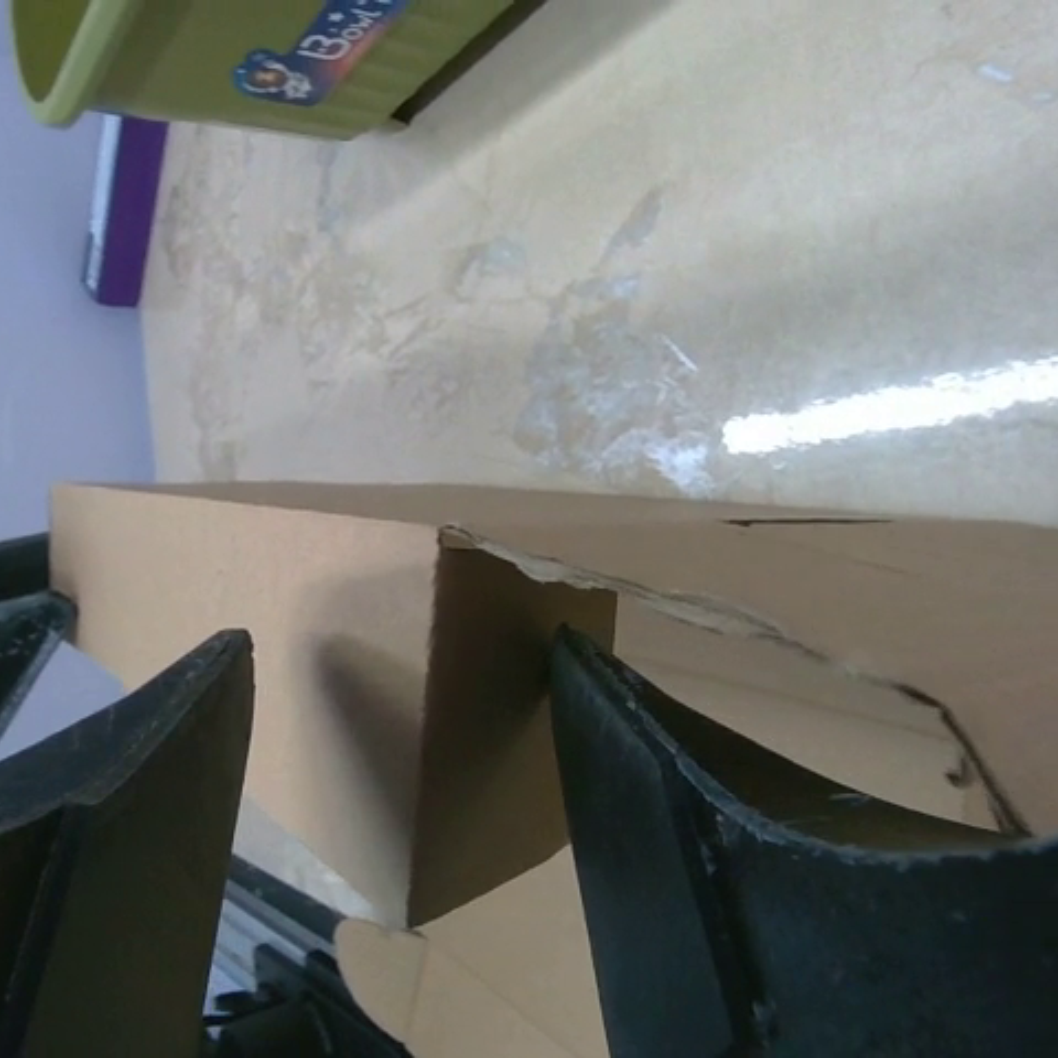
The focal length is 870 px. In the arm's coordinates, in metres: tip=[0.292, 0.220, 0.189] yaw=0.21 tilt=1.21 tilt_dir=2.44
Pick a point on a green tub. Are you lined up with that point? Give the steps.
Green tub: pixel (316, 67)
Going straight down, the gripper lands at: (397, 646)
Offset right in the picture ≈ -0.192 m
Offset up in the picture ≈ 0.199 m
Picture right, in the arm's axes = (cos(yaw), sin(yaw)) = (cos(0.21), sin(0.21)) = (0.978, 0.208)
Picture up, in the arm's axes = (-sin(yaw), cos(yaw)) = (-0.208, 0.978)
Move = offset right × picture right + offset up × picture up = -0.192 × (0.978, 0.208) + 0.199 × (-0.208, 0.978) = (-0.229, 0.155) m
Target = tip + move = (0.292, 0.220) + (-0.229, 0.155) = (0.063, 0.375) m
Length of the move = √((-0.229)² + 0.155²) = 0.277 m
Lined up (within 0.02 m)? 0.277 ≥ 0.02, so no
